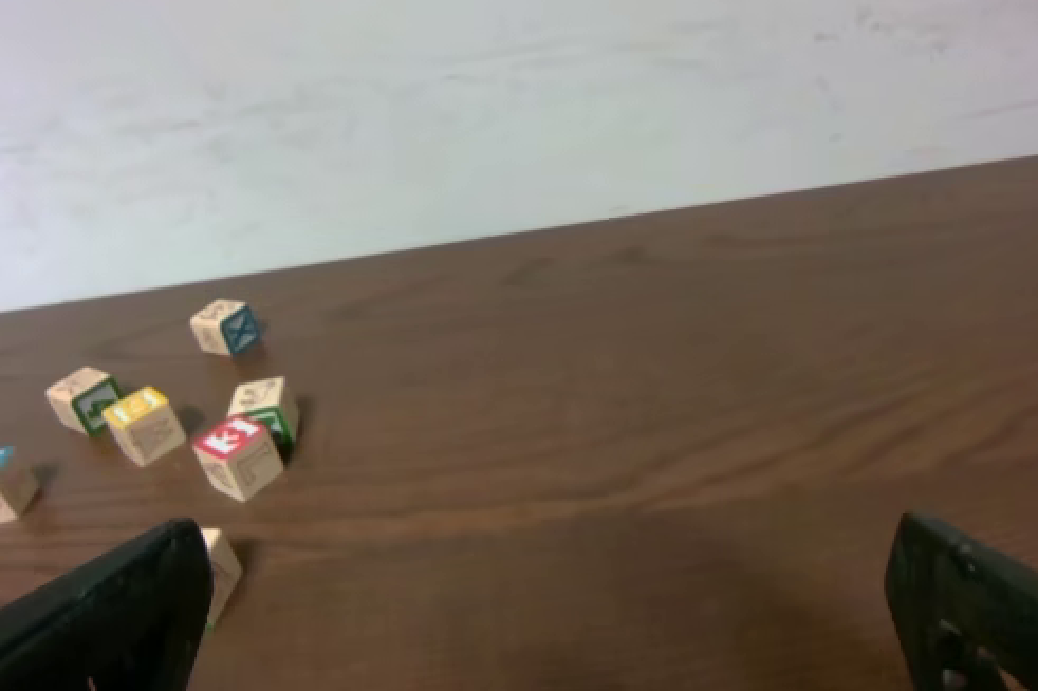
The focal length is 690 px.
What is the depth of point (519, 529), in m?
0.321
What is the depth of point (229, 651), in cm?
28.4
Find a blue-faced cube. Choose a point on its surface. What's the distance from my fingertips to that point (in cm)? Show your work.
Where the fingertips would meet: at (533, 576), depth: about 9.5 cm
Blue-faced cube: at (225, 326), depth: about 47.9 cm
Ahead = object depth - fingertip depth = 47.9 - 9.5 = 38.4 cm
Right of the fingertips: about -21.7 cm
Down from the fingertips: about -3.3 cm
Straight-line distance = sqrt(ahead^2 + right^2 + down^2) = sqrt(38.4^2 + (-21.7)^2 + (-3.3)^2) = 44.2 cm
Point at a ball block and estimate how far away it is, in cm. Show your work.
Location: (237, 453)
Edges: (220, 426), (261, 490)
Apparent size = sqrt((261 - 220)^2 + (490 - 426)^2) = 76 px
Real size: about 4.0 cm
Depth = focal length * real size / apparent size = 690 * 4.0 / 76 = 36.3 cm
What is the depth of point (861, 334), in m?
0.415
